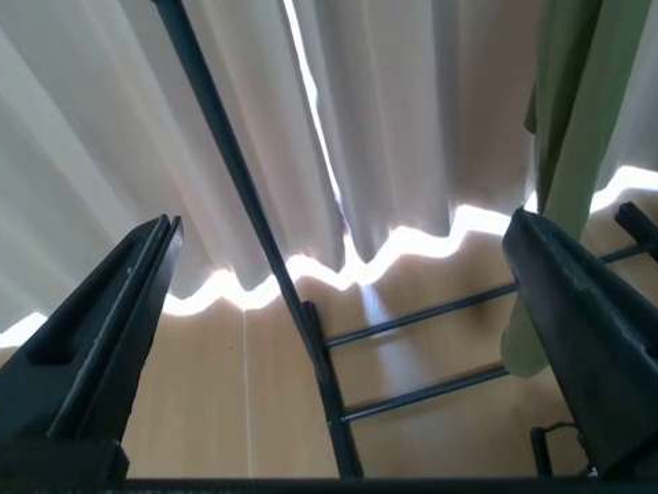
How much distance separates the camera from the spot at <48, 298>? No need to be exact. 95 centimeters
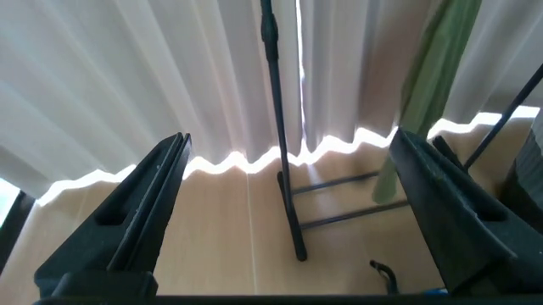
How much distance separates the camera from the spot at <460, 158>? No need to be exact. 118 centimeters
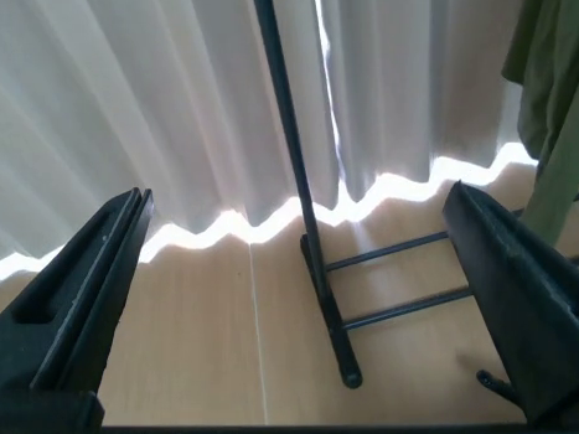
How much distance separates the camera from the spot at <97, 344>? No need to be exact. 13 centimeters
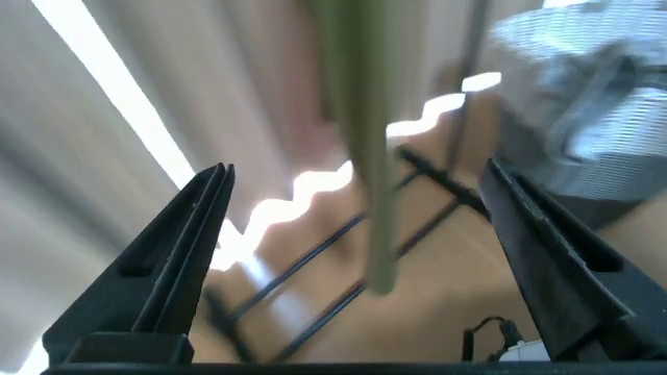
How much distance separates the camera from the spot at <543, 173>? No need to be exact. 73 centimeters
